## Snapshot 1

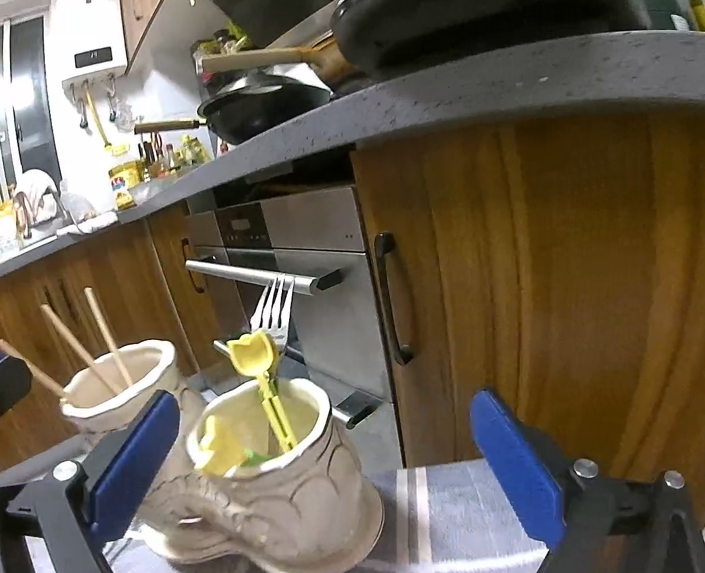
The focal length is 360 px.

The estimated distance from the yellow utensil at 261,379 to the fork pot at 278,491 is 0.07 meters.
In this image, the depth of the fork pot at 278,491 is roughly 0.15 meters.
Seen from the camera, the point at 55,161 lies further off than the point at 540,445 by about 1.23 meters.
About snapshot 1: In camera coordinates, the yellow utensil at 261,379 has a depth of 0.20 meters.
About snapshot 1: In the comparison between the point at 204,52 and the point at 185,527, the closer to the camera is the point at 185,527.
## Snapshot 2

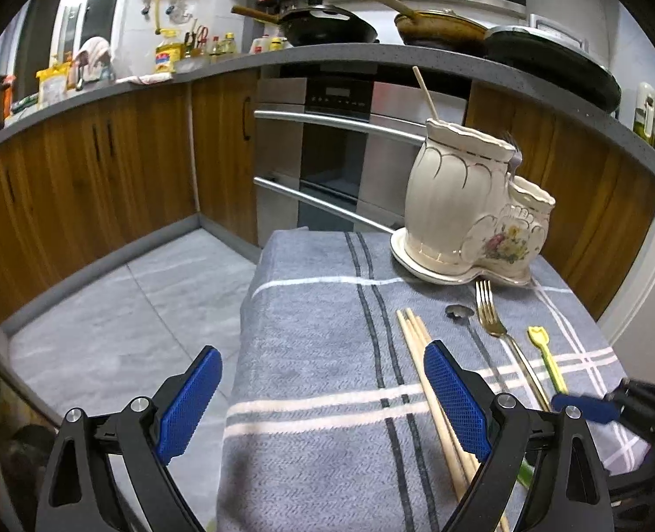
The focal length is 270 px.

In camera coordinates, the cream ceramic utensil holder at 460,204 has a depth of 0.19 meters.
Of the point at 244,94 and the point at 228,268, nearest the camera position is the point at 244,94.
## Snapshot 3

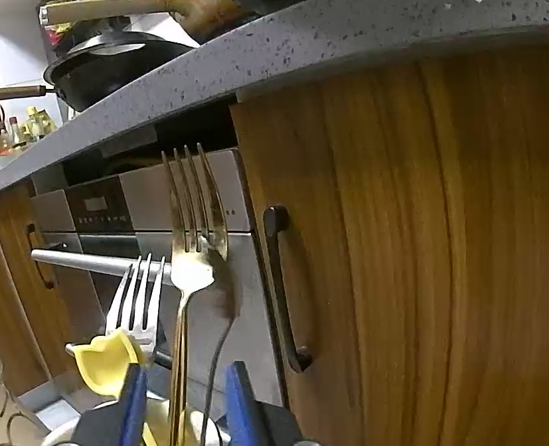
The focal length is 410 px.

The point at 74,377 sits 0.95 meters from the camera.
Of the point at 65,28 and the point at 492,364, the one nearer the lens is the point at 492,364.
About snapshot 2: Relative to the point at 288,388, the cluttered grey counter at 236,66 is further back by 0.47 meters.
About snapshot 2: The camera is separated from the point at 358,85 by 0.49 meters.
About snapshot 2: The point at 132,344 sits 0.68 meters from the camera.
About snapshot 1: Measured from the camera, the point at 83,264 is 0.99 meters away.
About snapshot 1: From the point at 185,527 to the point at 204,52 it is 1.58 meters.
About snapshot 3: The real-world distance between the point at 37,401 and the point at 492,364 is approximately 1.37 meters.
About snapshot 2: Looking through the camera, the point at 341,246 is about 0.29 meters away.
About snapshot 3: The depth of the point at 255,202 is 0.35 meters.
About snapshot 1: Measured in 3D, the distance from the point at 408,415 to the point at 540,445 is 0.40 meters.
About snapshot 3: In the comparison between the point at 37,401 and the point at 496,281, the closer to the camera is the point at 496,281.
